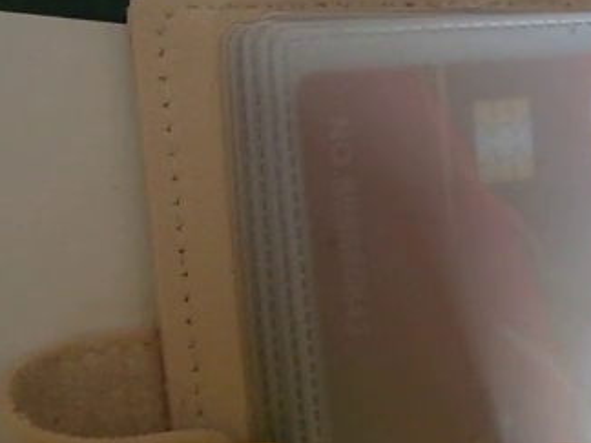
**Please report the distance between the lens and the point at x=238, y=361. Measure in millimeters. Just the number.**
93

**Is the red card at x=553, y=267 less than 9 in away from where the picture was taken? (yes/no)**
yes

